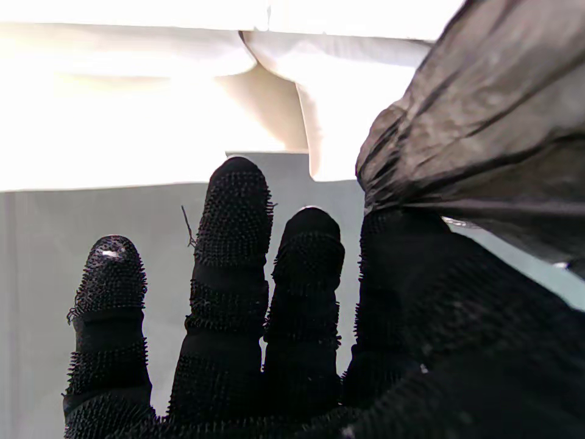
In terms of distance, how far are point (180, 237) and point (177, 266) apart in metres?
0.034

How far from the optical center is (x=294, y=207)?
452mm

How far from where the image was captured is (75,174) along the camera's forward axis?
35.4 cm

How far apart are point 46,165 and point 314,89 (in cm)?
36.3

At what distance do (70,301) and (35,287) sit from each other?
1.38 inches

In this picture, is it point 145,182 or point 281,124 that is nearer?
point 145,182

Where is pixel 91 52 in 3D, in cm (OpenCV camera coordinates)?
(-22.8, -18.9, 36.9)

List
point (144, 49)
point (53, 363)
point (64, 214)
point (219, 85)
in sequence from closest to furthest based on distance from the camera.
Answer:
1. point (53, 363)
2. point (64, 214)
3. point (144, 49)
4. point (219, 85)

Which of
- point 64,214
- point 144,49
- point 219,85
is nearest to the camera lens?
point 64,214

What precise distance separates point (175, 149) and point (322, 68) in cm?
23.8

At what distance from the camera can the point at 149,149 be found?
38.9 cm

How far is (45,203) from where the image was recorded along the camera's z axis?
0.339 meters

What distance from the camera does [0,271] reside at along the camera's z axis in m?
0.311

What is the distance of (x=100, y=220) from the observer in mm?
355

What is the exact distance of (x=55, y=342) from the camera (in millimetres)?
315

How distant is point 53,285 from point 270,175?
0.274m

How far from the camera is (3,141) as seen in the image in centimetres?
33.4

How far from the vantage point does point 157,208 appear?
379mm

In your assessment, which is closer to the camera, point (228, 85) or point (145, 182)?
point (145, 182)

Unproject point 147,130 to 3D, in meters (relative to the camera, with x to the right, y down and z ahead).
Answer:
(-0.174, -0.106, 0.394)

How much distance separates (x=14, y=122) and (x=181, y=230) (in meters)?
0.207

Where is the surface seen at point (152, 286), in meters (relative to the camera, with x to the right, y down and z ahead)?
(-0.154, 0.074, 0.359)

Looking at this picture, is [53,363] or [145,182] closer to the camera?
[53,363]
